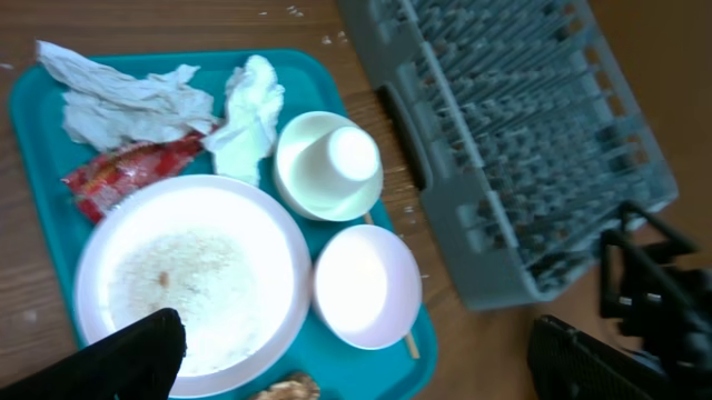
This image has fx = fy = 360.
> What's the distance to pixel (450, 118) from the camera position? I need it in cm. A rough figure will do. Use a full sentence.
In this image, the depth of pixel (450, 118) is roughly 42 cm.
> I need to know: is pixel (467, 271) over 21 cm from the camera? Yes or no?
yes
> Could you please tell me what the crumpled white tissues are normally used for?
Wiping hands, faces or spills
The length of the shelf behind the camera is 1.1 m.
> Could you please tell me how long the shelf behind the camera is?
1.1 m
> What is the depth value of the plate seen at (190, 279)? I need it in cm. A rough figure will do. Use a full sentence.
The plate seen at (190, 279) is at a depth of 31 cm.
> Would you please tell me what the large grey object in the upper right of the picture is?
It is a grey plastic rack with rows of pegs, like a dish rack.
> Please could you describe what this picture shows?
A teal tray holding a white plate, cups, crumpled tissues and a red wrapper sits on a wooden table beside a grey plastic rack, with dark gripper fingers at the bottom edge.
